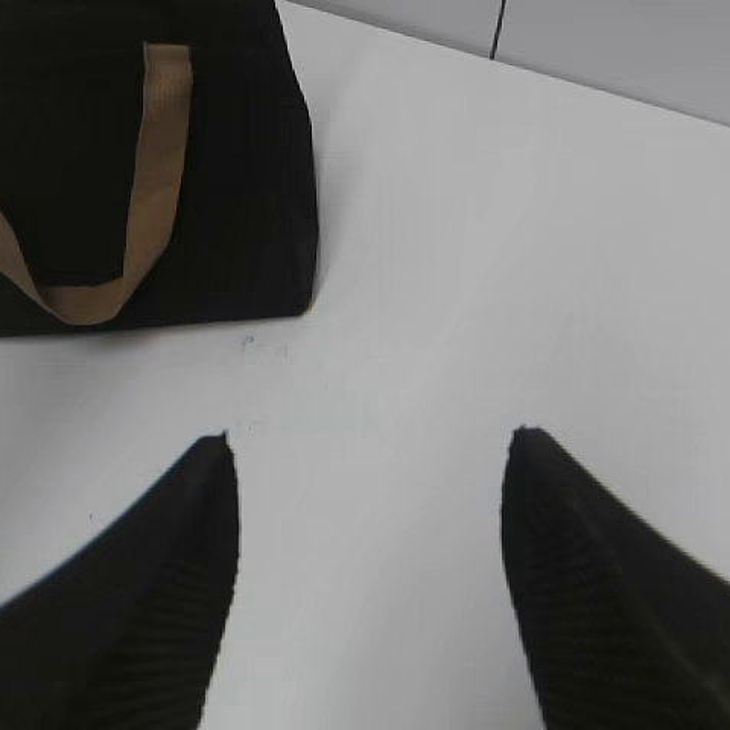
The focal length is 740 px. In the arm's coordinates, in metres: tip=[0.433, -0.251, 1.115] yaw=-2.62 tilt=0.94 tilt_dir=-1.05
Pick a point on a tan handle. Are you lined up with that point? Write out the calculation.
Tan handle: at (158, 175)
Going straight down, the gripper lands at: (362, 680)
Error right in the picture ≈ -0.111 m
Error up in the picture ≈ 0.244 m
Picture right, in the arm's axes = (cos(yaw), sin(yaw)) = (cos(-2.62), sin(-2.62)) = (-0.867, -0.498)
Picture up, in the arm's axes = (-sin(yaw), cos(yaw)) = (0.498, -0.867)
Move = error right × picture right + error up × picture up = -0.111 × (-0.867, -0.498) + 0.244 × (0.498, -0.867) = (0.218, -0.156) m
New position = tip + move = (0.433, -0.251) + (0.218, -0.156) = (0.651, -0.407) m
Distance to move = √(0.218² + (-0.156)²) = 0.268 m
Lined up (within 0.02 m)? 0.268 ≥ 0.02, so no
